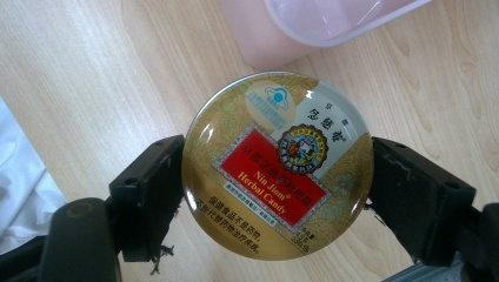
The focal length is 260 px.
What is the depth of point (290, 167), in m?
0.084
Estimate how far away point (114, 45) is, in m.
0.213
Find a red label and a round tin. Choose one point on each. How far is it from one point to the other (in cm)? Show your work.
Red label: pixel (286, 190), depth ≈ 8.6 cm
Round tin: pixel (278, 166), depth ≈ 8.4 cm
Gap in the image plane ≈ 0.9 cm
Depth gap = 8.6 - 8.4 = 0.2 cm
Total distance = √(gap in the image plane² + depth gap²) = √(0.9² + 0.2²) = 0.9 cm
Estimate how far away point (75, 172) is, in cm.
22.4
